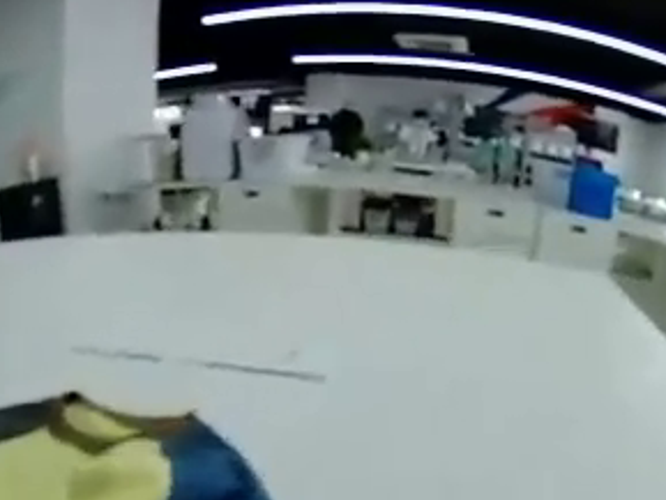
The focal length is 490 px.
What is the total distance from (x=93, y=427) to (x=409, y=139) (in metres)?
5.534

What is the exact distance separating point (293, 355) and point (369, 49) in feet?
20.063

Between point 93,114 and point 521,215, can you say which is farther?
point 93,114

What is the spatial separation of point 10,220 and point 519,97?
17.381ft

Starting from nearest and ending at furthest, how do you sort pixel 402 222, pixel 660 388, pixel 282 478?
pixel 282 478, pixel 660 388, pixel 402 222

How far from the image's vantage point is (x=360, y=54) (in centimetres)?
593.0

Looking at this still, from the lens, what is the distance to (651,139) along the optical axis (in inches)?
185.68

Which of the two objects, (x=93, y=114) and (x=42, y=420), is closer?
(x=42, y=420)

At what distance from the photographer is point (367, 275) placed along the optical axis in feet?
2.446

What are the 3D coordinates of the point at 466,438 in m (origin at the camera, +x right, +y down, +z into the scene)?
(0.104, 0.140, 0.341)

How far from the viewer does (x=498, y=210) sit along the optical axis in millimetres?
2227

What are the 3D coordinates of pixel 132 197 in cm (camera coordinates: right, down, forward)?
(-131.2, -42.2, 306.7)

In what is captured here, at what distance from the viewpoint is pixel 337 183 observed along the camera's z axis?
248.2 cm

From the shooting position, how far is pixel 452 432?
1.142 feet

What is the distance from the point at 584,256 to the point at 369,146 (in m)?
3.736

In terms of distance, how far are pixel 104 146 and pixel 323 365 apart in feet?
9.620

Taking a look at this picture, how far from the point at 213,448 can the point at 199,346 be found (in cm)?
19.5

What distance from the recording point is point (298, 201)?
255.0cm

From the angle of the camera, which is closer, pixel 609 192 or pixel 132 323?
pixel 132 323

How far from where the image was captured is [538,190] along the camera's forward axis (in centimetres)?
245.2

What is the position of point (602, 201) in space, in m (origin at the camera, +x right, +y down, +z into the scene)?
(1.333, -0.336, 2.193)

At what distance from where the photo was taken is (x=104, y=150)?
2860mm

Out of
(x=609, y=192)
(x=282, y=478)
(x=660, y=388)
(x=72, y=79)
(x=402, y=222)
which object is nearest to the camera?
(x=282, y=478)
